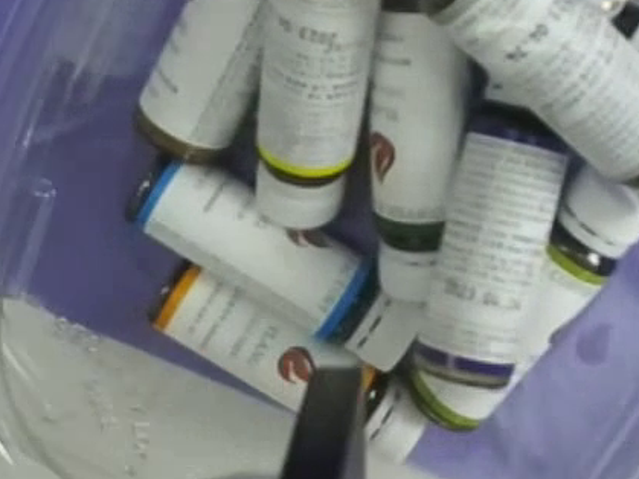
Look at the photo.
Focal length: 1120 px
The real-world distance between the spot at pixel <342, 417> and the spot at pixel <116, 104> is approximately eighteen centimetres.
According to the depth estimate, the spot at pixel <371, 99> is twenty-seven centimetres from the camera.
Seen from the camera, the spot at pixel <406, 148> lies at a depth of twenty-seven centimetres.
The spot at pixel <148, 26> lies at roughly twenty-nine centimetres from the camera.
